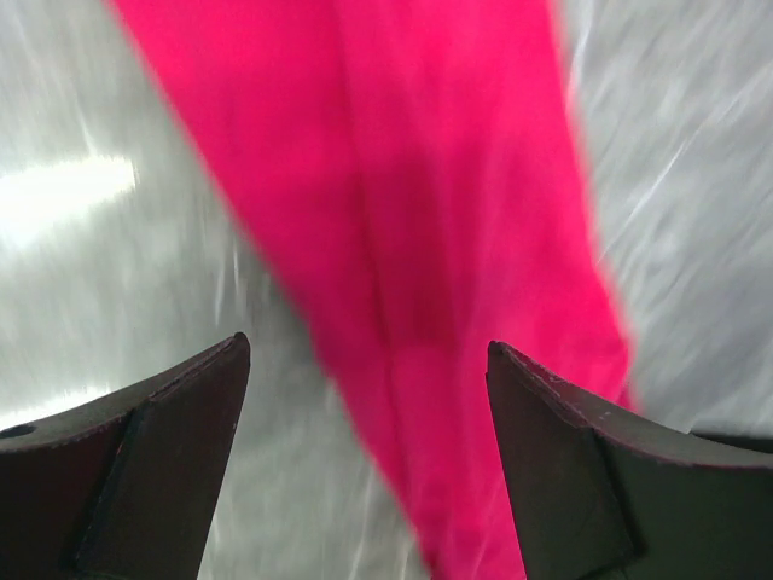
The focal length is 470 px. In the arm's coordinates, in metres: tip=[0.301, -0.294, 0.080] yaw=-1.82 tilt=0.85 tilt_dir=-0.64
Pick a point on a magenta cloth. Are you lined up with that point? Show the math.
Magenta cloth: pixel (384, 139)
Going straight down, the gripper lands at: (314, 318)
Offset right in the image ≈ 0.031 m
Offset up in the image ≈ 0.078 m
Image right, in the arm's axes = (cos(yaw), sin(yaw)) = (cos(-1.82), sin(-1.82)) = (-0.247, -0.969)
Image up, in the arm's axes = (-sin(yaw), cos(yaw)) = (0.969, -0.247)
Move = offset right × image right + offset up × image up = 0.031 × (-0.247, -0.969) + 0.078 × (0.969, -0.247) = (0.068, -0.049) m
New position = tip + move = (0.301, -0.294) + (0.068, -0.049) = (0.369, -0.343) m
Length of the move = √(0.068² + (-0.049)²) = 0.084 m
Lined up (within 0.02 m)? 0.084 ≥ 0.02, so no
